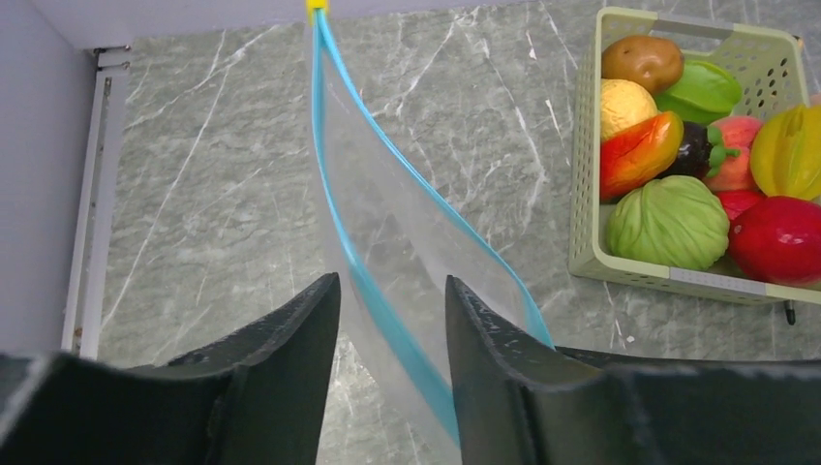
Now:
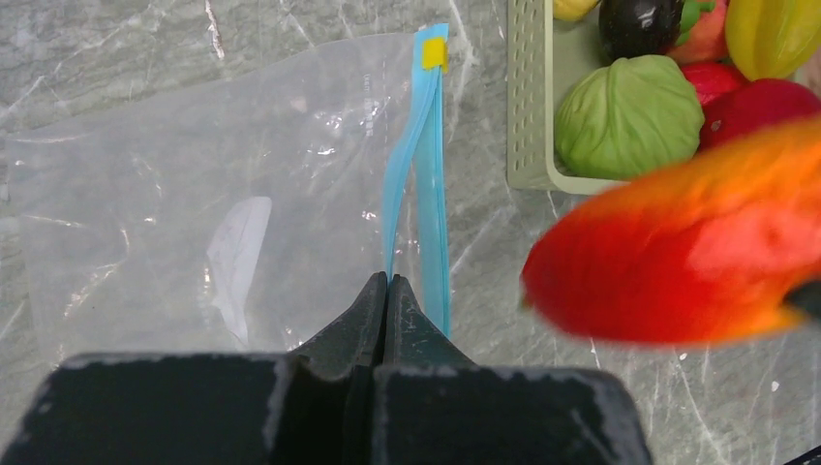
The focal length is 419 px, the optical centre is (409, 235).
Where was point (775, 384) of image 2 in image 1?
out of view
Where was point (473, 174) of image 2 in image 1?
[540, 260]
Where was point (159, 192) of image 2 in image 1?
[313, 244]
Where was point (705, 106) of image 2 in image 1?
[734, 218]
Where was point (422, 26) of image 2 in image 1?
[507, 154]
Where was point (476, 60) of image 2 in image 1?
[547, 179]
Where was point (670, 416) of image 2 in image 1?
out of view
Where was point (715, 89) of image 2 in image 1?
[743, 206]
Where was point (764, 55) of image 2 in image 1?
[781, 180]
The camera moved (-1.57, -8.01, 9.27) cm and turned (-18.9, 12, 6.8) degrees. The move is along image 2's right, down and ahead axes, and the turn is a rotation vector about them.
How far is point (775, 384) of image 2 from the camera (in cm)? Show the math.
In image 1: out of view, so can't triangulate
Estimated depth ≈ 39.5 cm
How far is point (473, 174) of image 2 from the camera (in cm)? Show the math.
In image 1: (540, 260)
Lens distortion: small
Without the rotation = (540, 260) rotated by (18.9, -12, -6.8) degrees = (445, 110)
Disparity in y = 110 - 174 = -64 px
Pixels from centre = 110 - 235 = -125 px
Depth = (focal length · move down - pixels from centre · move ahead) / disparity = (419 · (-8.01) - (-125) · 9.27) / (-64) = (-3356.19 - (-1158.75)) / (-64) = -2197.44 / (-64) = 34.3 cm
